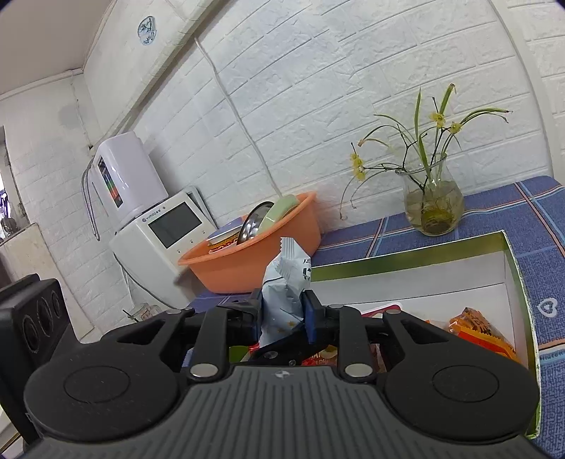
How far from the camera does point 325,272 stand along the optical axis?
0.331 m

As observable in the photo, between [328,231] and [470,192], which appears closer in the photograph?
[470,192]

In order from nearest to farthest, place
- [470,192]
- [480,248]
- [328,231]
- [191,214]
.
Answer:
[480,248] < [470,192] < [328,231] < [191,214]

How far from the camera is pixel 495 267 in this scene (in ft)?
0.695

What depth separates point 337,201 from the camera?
2.021 feet

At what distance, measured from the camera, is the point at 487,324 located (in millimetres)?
158

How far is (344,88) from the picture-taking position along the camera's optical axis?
0.477m

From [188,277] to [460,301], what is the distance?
0.713 m

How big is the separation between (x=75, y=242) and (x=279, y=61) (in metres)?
1.045

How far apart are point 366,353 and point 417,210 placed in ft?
1.319

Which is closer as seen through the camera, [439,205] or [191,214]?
[439,205]

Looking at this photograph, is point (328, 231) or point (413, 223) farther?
point (328, 231)

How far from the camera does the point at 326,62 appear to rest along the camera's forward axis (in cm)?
46.6

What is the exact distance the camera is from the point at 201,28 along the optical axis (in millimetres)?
541

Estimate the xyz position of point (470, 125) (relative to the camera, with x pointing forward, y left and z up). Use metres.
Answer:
(0.380, -0.357, 0.198)

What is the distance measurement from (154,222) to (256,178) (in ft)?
1.102

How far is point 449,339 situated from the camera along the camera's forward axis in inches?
2.45

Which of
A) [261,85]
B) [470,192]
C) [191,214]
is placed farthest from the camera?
[191,214]

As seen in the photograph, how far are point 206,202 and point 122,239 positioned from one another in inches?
13.46

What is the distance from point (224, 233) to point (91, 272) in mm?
773

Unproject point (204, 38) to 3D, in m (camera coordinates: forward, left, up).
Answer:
(0.556, 0.214, 0.521)

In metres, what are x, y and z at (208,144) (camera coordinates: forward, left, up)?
(0.730, 0.222, 0.251)

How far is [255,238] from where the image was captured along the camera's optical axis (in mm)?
434
